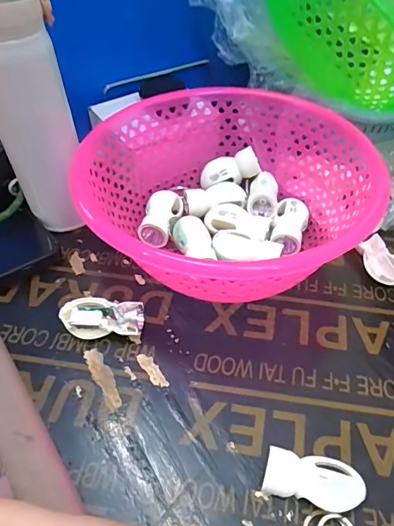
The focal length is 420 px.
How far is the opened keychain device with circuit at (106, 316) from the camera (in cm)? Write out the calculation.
Opposite edges: (58, 317), (144, 317)
Actual size ≈ 7.2 cm
Apparent size = 144 − 58 = 86 px
Depth = focal length × actual size / apparent size = 420 × 7.2 / 86 = 35.2 cm
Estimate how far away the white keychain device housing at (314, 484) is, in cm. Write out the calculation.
Opposite edges: (264, 472), (366, 492)
Actual size ≈ 6.8 cm
Apparent size = √((366 − 264)² + (492 − 472)²) = 104 px
Depth = focal length × actual size / apparent size = 420 × 6.8 / 104 = 27.5 cm
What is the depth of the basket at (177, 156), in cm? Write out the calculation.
Opposite edges: (69, 191), (389, 191)
Actual size ≈ 30.8 cm
Apparent size = 389 − 69 = 320 px
Depth = focal length × actual size / apparent size = 420 × 30.8 / 320 = 40.4 cm
